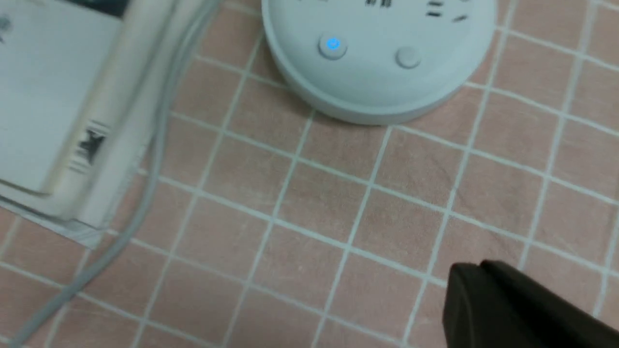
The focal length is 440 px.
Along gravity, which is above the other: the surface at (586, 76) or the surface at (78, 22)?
surface at (78, 22)
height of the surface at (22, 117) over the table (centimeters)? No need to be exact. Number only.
4
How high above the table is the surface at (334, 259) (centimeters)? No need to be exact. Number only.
0
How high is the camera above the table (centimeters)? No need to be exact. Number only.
26
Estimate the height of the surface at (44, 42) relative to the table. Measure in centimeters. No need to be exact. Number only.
3
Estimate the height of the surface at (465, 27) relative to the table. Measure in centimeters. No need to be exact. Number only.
3
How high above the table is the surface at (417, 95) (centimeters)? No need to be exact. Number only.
3
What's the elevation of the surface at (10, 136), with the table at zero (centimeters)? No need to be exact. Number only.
4
